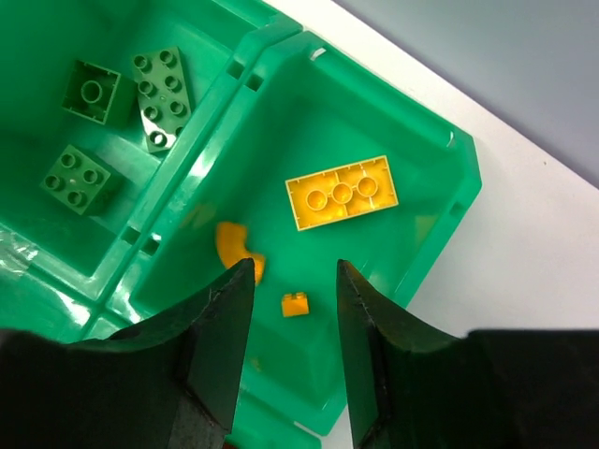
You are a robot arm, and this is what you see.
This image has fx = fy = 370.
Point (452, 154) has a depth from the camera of 0.208 metres.
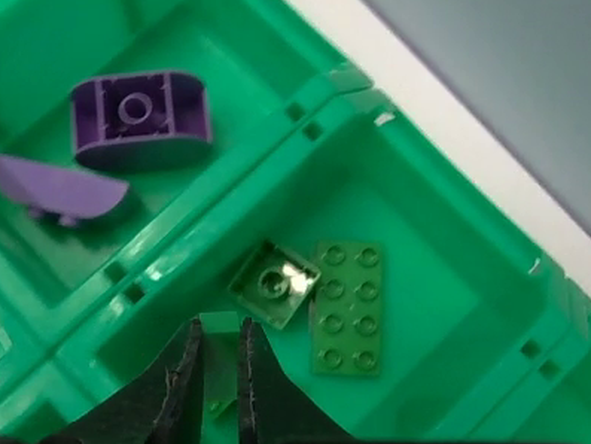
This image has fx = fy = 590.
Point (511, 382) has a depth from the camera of 0.210 metres.
